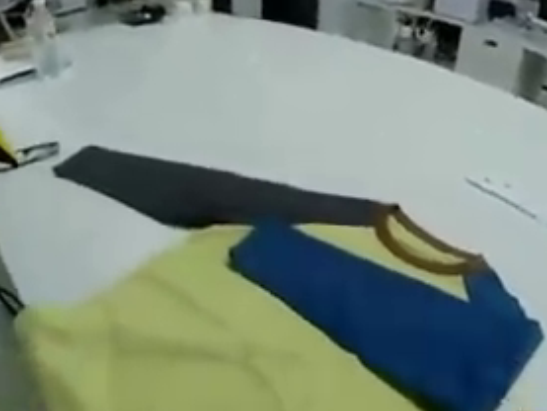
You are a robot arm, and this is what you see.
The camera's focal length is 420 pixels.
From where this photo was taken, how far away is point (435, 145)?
About 67.2 centimetres from the camera.

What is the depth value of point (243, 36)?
About 127.4 centimetres from the camera.

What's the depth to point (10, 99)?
Its depth is about 84.8 centimetres.

